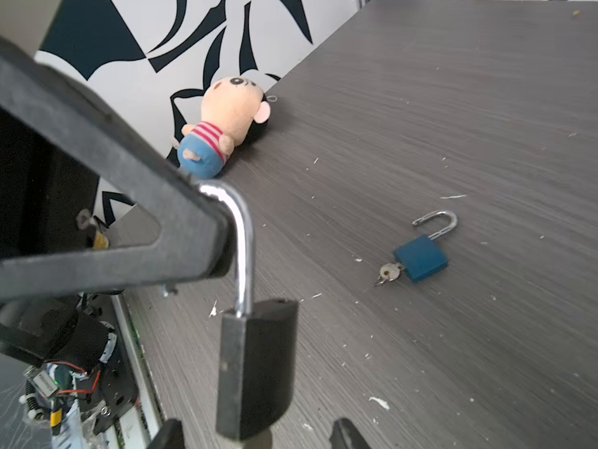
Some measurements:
How far do I need to slide sideways to line up with the open blue padlock at pixel x=421, y=257?
(A) right: 6 in (B) left: 6 in
Answer: (A) right: 6 in
Depth estimate for the open blue padlock at pixel x=421, y=257, please.
(A) 20 in (B) 7 in (C) 33 in (D) 12 in
Answer: (D) 12 in
